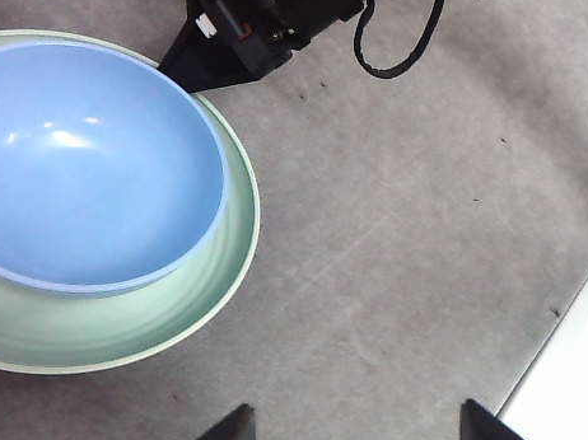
(1) How far does the hand need to go straight ahead to be even with the blue bowl at [71, 165]? (Unit: cm) Use a full sentence.
Solution: For the fingertips to be even with the blue bowl at [71, 165], the arm must advance 19.4cm.
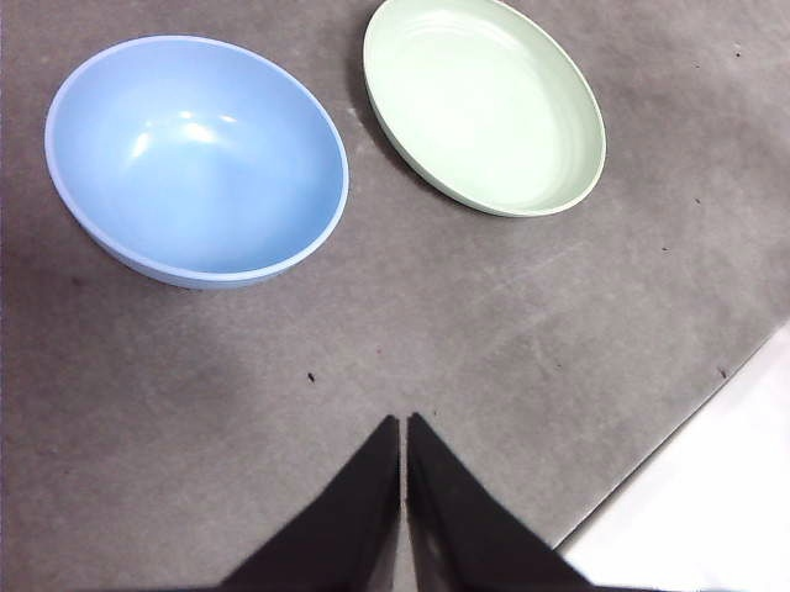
(2) How far does the hand need to go straight ahead to be even with the green plate at [484, 102]? (Unit: cm) Use a full sentence.
Solution: For the fingertips to be even with the green plate at [484, 102], the arm must advance 35.6cm.
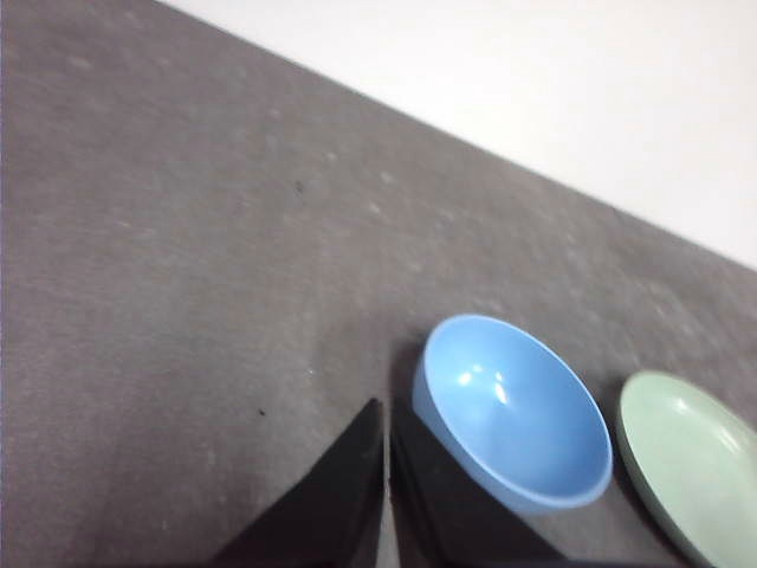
(3) How far does the hand need to go straight ahead to be even with the bowl at [511, 412]? (Unit: cm) Use a full sentence.
Solution: For the fingertips to be even with the bowl at [511, 412], the arm must advance 22.3cm.
